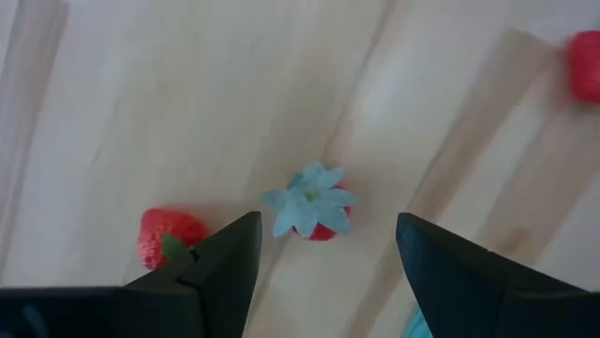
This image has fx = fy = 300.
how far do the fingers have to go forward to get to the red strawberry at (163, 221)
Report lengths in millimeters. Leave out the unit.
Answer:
31
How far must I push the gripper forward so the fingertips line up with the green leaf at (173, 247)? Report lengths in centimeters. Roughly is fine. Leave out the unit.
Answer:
2
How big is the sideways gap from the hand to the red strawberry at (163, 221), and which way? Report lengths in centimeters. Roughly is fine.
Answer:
8 to the left
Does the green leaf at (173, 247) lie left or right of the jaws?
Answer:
left
